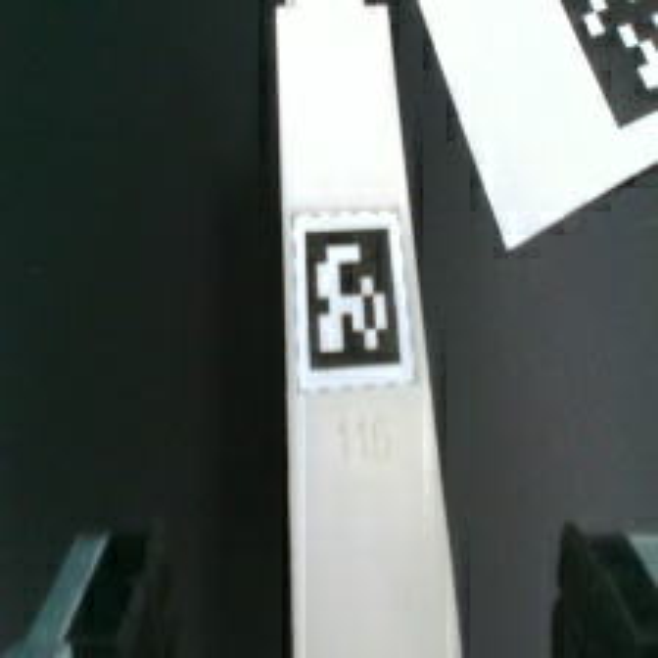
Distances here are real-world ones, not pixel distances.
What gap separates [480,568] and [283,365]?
60 millimetres

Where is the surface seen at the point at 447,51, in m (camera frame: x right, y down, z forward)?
(0.041, -0.055, 0.168)

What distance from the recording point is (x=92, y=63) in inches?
6.13

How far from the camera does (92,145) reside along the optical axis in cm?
14.7

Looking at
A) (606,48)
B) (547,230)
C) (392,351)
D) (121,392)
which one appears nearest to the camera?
(392,351)

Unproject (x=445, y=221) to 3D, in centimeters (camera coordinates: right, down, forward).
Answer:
(3.6, -1.8, 14.8)

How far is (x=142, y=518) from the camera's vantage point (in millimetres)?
117

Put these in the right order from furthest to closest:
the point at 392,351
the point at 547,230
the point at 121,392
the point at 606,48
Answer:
the point at 606,48, the point at 547,230, the point at 121,392, the point at 392,351

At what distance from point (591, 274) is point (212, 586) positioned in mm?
124

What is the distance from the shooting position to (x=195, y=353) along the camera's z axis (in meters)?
0.13

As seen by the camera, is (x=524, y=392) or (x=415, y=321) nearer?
(x=415, y=321)

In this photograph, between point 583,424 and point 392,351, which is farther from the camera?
point 583,424

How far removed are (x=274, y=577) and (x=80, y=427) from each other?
0.184 feet

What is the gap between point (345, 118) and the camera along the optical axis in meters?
0.12

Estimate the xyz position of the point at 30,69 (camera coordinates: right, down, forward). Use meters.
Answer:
(-0.100, -0.047, 0.153)

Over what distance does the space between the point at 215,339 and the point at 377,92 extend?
2.31 inches

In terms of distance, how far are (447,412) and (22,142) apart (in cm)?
13.8

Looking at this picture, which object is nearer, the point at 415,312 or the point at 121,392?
the point at 415,312

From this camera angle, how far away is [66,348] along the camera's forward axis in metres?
0.13

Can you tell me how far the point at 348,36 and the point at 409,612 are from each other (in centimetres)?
8.3

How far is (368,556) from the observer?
0.09m

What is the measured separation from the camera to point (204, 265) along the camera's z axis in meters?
0.14

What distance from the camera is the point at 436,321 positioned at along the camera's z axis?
0.14 meters
